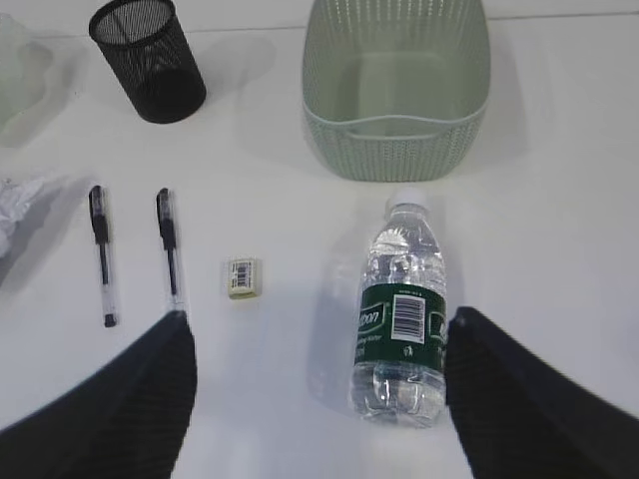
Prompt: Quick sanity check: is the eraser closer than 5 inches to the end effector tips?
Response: No.

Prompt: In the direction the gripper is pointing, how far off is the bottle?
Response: Roughly 6.4 inches.

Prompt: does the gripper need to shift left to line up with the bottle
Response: No.

